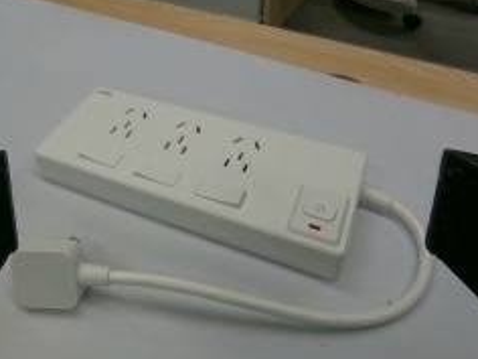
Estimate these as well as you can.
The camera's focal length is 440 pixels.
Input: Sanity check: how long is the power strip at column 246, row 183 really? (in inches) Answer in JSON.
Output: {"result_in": 8.2}
